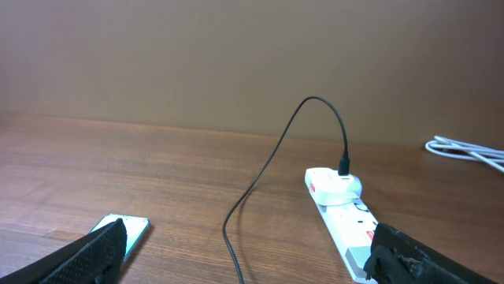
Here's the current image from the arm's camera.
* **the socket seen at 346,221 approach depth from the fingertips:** 7 in
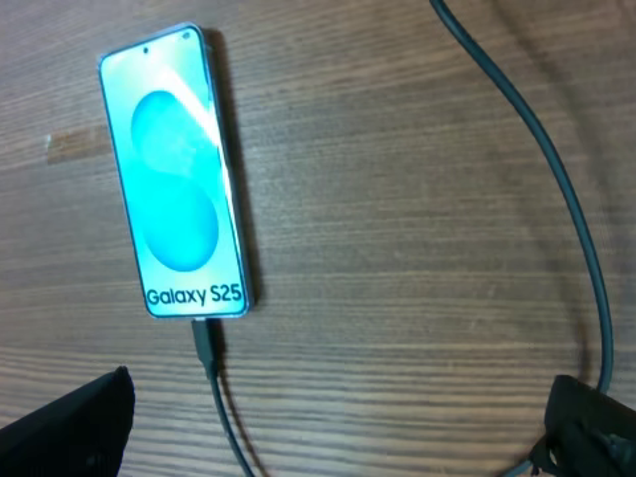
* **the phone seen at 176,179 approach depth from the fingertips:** 6 in
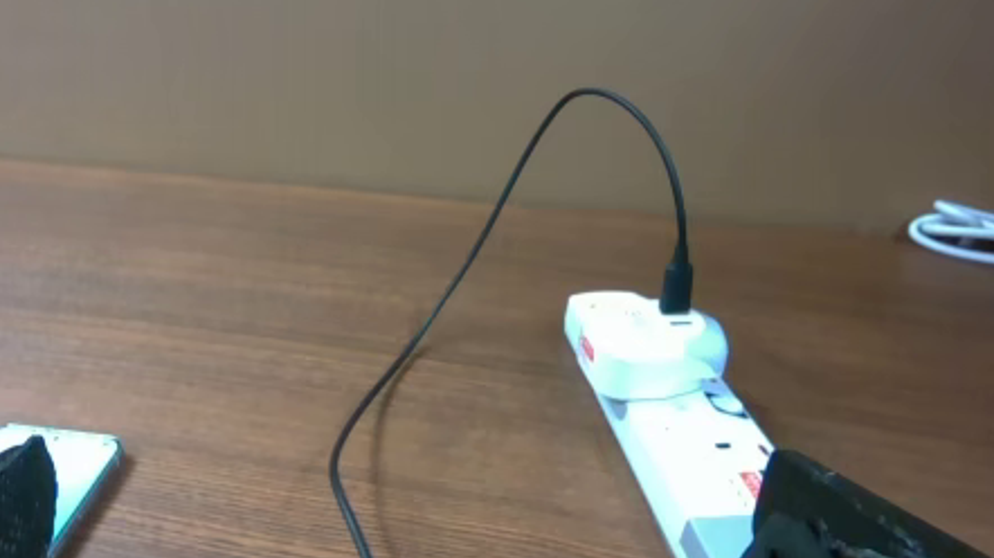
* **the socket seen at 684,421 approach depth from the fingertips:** 8 in
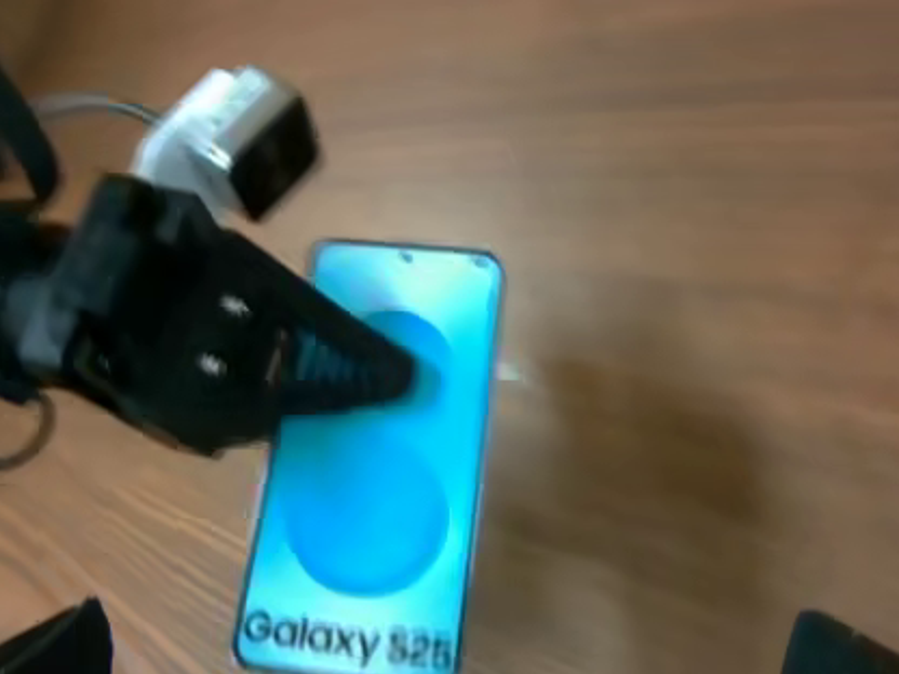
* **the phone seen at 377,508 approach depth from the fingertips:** 4 in
